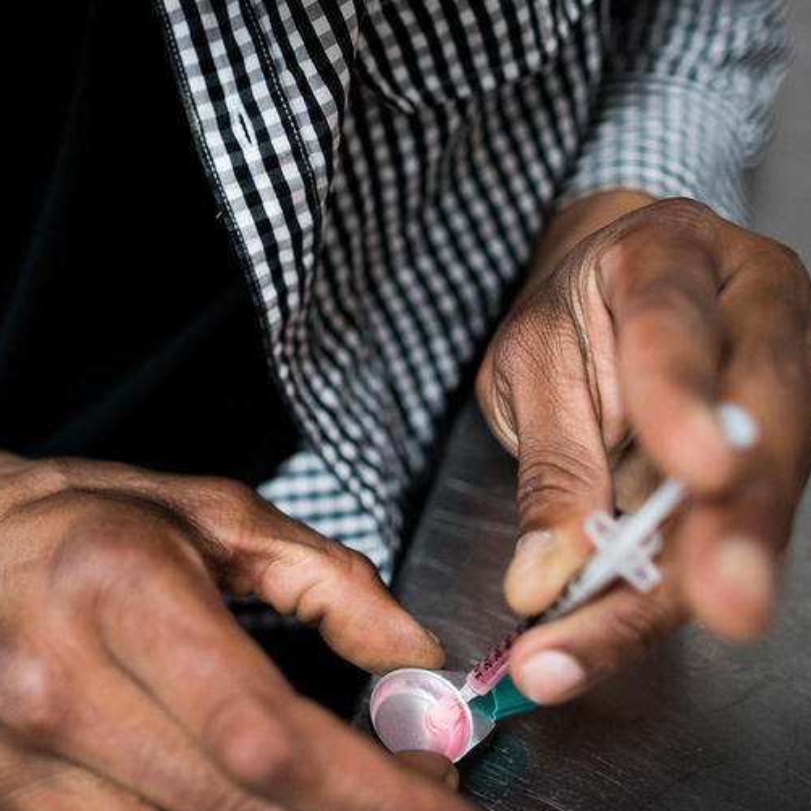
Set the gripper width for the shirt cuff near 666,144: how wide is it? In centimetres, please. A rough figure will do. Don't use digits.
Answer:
Seven centimetres.
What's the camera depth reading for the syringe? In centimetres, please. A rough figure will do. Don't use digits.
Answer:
Thirty-nine centimetres.
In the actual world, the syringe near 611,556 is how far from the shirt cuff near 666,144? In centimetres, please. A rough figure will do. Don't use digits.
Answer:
Twenty-four centimetres.
